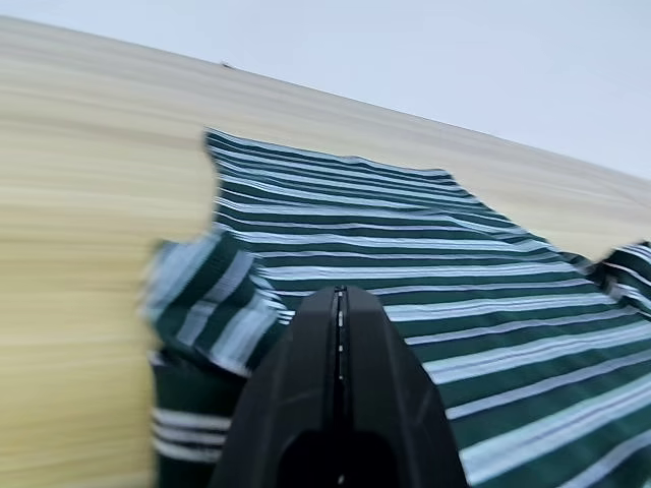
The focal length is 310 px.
What's the 3D distance pixel <241, 463> to pixel <582, 363>? A rough figure will do.

21 cm.

Estimate how far from the lens pixel <528, 334> is. A rough figure will do.

19 cm.

I need to know which of pixel <130, 418> and pixel <241, 463> is farther from the camera.

Pixel <130, 418>.

Is pixel <329, 187> at a shallower depth than pixel <122, 314>? Yes or no?

No.

Does pixel <582, 363> sit beyond the 9 cm mark from the camera? Yes or no?

Yes.

what depth is pixel <584, 312> at
A rough figure will do.

24 cm.

